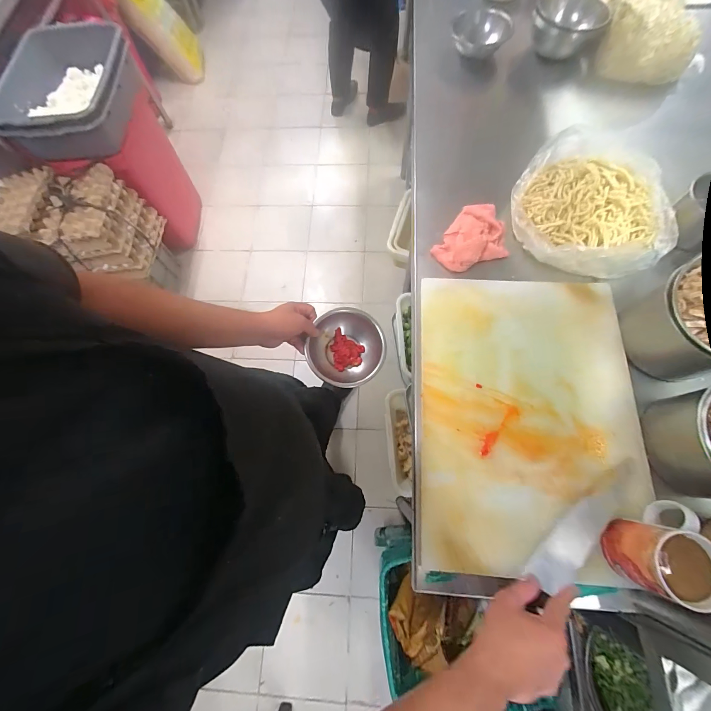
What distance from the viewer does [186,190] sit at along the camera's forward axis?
1719 mm

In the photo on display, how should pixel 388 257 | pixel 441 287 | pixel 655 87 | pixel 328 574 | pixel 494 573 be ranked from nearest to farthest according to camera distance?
pixel 494 573 → pixel 441 287 → pixel 655 87 → pixel 328 574 → pixel 388 257

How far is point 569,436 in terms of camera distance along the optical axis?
514 mm

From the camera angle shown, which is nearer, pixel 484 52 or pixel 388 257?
pixel 484 52

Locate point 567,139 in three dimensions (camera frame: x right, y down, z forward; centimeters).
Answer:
(42.1, -42.8, 63.1)

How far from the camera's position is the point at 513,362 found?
1.813ft

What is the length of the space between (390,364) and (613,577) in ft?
3.29

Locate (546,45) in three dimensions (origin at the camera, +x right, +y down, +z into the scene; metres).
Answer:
(0.500, -0.811, 0.833)

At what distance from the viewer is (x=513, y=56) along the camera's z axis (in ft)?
2.86

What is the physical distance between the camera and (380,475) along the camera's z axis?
1336 millimetres

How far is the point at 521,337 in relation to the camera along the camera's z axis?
56.6cm

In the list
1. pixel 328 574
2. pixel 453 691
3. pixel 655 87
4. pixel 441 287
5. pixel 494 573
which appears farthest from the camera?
pixel 328 574

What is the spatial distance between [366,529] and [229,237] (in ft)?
5.41

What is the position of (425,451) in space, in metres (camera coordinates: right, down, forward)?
(0.115, 0.157, 0.520)

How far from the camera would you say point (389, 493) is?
1.30m

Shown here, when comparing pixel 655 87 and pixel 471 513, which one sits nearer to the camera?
pixel 471 513

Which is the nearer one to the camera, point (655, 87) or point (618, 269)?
point (618, 269)

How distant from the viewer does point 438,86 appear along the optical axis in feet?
4.00

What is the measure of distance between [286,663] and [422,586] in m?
1.09

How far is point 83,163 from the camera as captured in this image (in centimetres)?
133.8

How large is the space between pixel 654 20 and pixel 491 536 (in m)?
1.19

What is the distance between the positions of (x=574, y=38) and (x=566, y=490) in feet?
3.50

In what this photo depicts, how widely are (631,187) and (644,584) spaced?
2.225 ft
